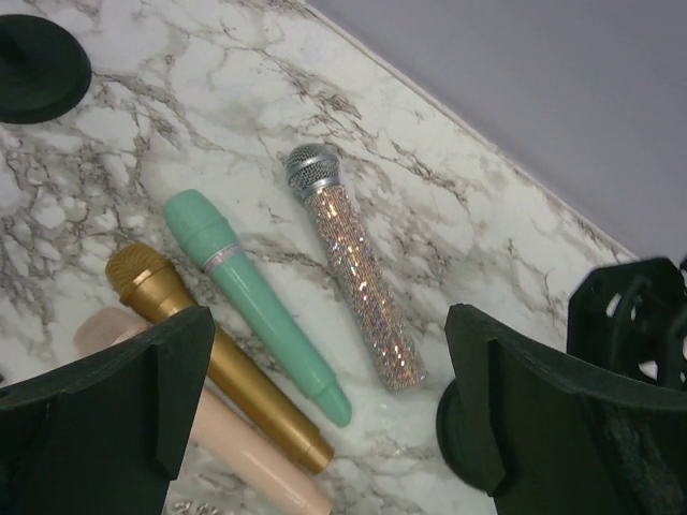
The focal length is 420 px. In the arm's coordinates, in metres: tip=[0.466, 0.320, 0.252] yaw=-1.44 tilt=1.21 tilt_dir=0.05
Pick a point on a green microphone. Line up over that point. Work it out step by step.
Green microphone: pixel (204, 233)
Spot straight below the gripper: (283, 366)
Error right in the image ≈ -0.069 m
Error up in the image ≈ 0.103 m
Image right, in the arm's axes = (cos(yaw), sin(yaw)) = (cos(-1.44), sin(-1.44)) = (0.130, -0.991)
Image up, in the arm's axes = (-sin(yaw), cos(yaw)) = (0.991, 0.130)
Move = error right · image right + error up · image up = -0.069 · (0.130, -0.991) + 0.103 · (0.991, 0.130) = (0.093, 0.082) m
New position = tip + move = (0.466, 0.320) + (0.093, 0.082) = (0.559, 0.402) m
Distance to move = √(0.093² + 0.082²) = 0.124 m
Lined up already (within 0.02 m)? 0.124 ≥ 0.02, so no
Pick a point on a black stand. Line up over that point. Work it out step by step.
Black stand: pixel (44, 63)
Spot straight below the gripper: (283, 366)
Error right in the image ≈ -0.227 m
Error up in the image ≈ 0.266 m
Image right, in the arm's axes = (cos(yaw), sin(yaw)) = (cos(-1.44), sin(-1.44)) = (0.130, -0.991)
Image up, in the arm's axes = (-sin(yaw), cos(yaw)) = (0.991, 0.130)
Move = error right · image right + error up · image up = -0.227 · (0.130, -0.991) + 0.266 · (0.991, 0.130) = (0.234, 0.260) m
New position = tip + move = (0.466, 0.320) + (0.234, 0.260) = (0.700, 0.580) m
Distance to move = √(0.234² + 0.260²) = 0.350 m
Lined up already (within 0.02 m)? 0.350 ≥ 0.02, so no
